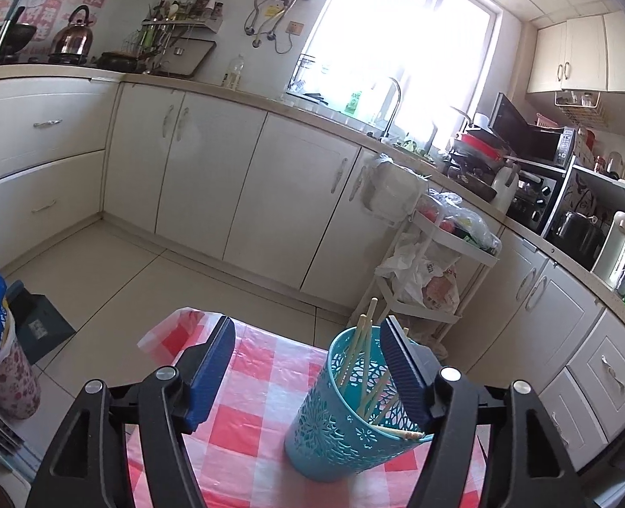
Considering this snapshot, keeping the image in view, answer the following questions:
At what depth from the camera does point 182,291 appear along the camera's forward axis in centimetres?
99.9

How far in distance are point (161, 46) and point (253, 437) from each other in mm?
1812

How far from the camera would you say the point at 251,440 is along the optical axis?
9.59 inches

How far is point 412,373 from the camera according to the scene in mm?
84

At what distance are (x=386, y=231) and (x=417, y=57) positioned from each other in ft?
4.010

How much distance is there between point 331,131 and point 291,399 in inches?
34.75

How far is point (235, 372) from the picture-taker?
1.055ft

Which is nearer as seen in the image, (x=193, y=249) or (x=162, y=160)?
(x=162, y=160)

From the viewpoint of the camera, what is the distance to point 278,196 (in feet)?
3.384

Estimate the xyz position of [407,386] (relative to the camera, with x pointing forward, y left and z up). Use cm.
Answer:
(8.4, -3.5, -4.8)

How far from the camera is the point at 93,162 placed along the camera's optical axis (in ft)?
2.876

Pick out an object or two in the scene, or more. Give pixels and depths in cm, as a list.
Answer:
- teal cut-out basket [343,421]: 16.6 cm
- red-and-white checked tablecloth [256,447]: 23.8 cm
- white trolley [433,270]: 82.9 cm

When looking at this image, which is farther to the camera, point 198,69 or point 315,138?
point 198,69

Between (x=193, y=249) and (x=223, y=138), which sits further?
(x=193, y=249)

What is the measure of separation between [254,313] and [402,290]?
1.966 feet

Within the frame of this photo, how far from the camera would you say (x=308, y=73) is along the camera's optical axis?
1320mm

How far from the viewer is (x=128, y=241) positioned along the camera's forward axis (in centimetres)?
109.0

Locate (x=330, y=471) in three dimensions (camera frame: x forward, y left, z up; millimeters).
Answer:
(197, -20, -214)
